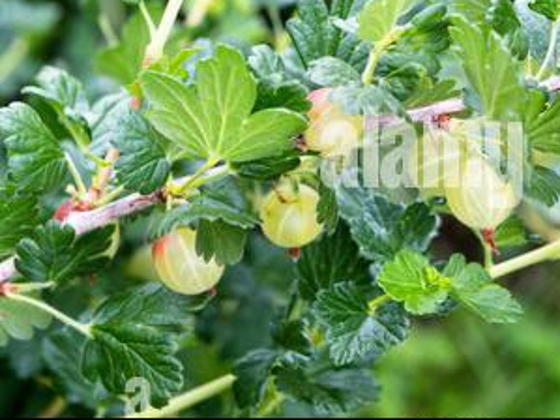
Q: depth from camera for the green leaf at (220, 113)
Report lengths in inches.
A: 16.4 in
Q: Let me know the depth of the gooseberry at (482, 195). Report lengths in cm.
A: 42.8 cm
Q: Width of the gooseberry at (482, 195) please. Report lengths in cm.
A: 1.6 cm
